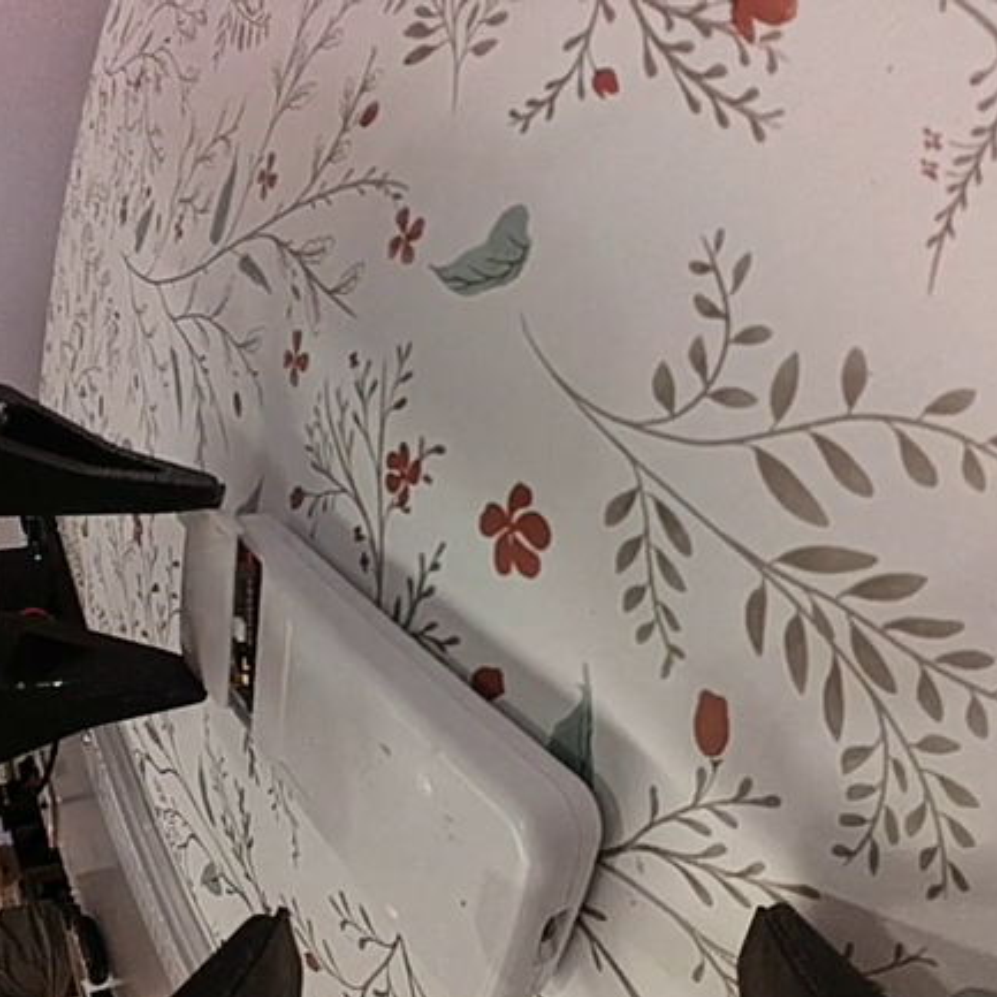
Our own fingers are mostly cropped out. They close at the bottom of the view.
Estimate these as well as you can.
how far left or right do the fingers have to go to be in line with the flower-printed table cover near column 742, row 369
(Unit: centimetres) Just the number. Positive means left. -3.0
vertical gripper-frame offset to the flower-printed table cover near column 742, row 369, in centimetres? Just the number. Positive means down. -6.7
